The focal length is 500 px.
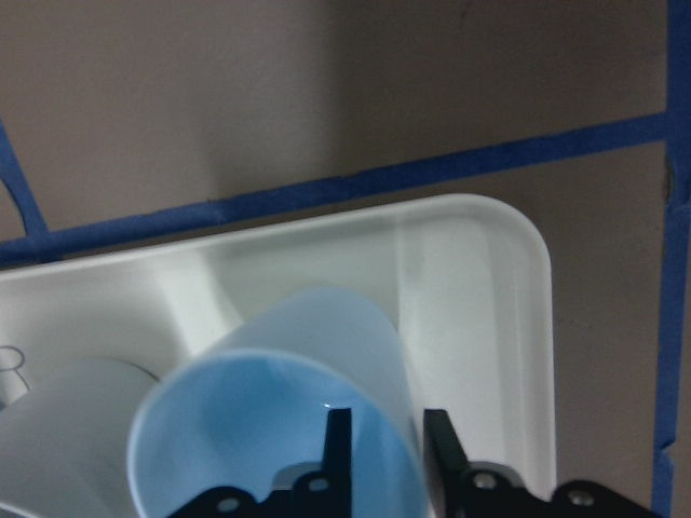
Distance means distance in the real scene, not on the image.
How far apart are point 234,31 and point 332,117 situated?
0.043 metres

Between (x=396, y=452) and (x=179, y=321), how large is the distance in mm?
104

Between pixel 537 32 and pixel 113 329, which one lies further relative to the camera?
pixel 113 329

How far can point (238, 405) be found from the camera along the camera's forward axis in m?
0.184

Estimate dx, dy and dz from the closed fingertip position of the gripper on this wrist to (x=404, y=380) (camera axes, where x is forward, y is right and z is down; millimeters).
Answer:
(39, 10, -9)

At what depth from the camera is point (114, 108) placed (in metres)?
0.180

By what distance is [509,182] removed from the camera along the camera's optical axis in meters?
0.189

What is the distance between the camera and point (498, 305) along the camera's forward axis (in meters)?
0.205

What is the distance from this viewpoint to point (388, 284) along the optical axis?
0.202m

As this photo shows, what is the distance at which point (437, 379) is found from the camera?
21.9cm

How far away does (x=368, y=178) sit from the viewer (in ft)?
0.619

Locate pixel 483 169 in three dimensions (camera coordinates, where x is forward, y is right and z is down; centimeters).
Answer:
(18.7, 5.0, -3.3)

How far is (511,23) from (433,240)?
80 mm

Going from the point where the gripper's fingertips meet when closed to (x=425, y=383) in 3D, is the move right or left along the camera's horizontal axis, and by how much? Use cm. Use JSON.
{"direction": "right", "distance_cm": 2.1}

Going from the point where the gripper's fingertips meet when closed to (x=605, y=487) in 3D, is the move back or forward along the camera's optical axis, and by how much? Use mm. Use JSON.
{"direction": "back", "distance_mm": 49}

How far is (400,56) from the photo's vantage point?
0.567ft

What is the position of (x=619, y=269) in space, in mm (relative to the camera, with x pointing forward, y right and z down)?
(202, 109, 5)

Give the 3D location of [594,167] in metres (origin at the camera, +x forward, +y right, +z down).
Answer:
(0.187, 0.091, -0.034)

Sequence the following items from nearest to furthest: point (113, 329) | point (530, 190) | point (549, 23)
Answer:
point (549, 23) → point (530, 190) → point (113, 329)

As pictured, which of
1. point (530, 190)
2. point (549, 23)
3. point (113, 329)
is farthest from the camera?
point (113, 329)

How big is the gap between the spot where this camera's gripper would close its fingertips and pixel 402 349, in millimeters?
55

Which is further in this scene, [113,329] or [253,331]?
[113,329]

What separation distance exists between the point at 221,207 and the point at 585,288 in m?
0.151

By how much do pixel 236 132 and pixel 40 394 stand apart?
0.390 feet

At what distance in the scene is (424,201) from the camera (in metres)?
0.188

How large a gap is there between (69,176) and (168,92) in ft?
0.170

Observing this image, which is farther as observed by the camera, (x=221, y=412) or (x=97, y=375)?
(x=97, y=375)
